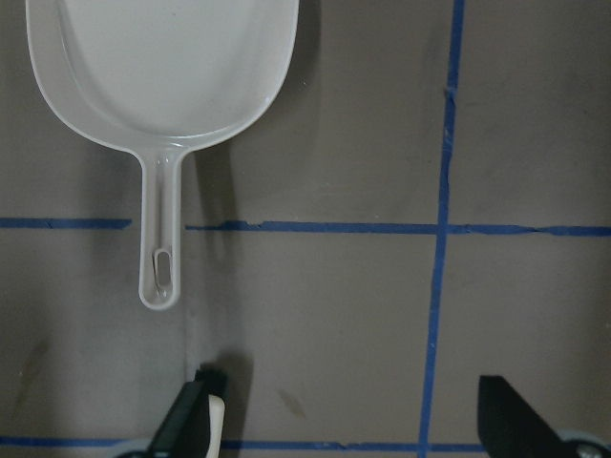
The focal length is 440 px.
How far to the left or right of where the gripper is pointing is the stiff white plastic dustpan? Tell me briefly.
0.157 meters left or so.
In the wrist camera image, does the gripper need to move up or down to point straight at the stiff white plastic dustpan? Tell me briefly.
Up, as the camera sees it.
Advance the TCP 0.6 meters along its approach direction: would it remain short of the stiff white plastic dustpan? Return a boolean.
false
